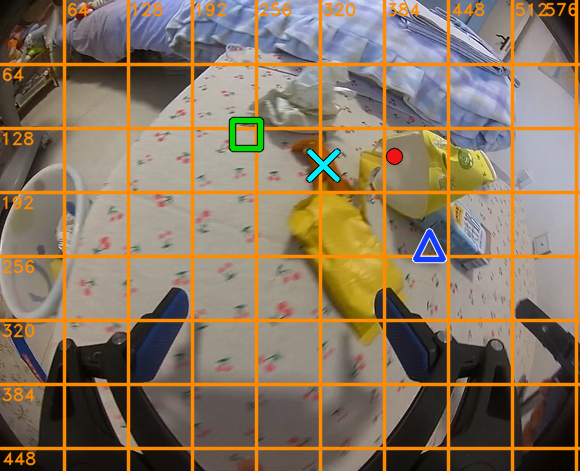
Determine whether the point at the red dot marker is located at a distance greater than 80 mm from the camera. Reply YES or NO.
YES
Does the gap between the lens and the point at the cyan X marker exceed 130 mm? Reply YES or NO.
YES
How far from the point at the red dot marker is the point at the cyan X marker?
approx. 70 mm
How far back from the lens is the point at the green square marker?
approx. 207 mm
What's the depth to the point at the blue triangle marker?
approx. 201 mm
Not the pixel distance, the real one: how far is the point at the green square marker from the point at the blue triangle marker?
approx. 223 mm
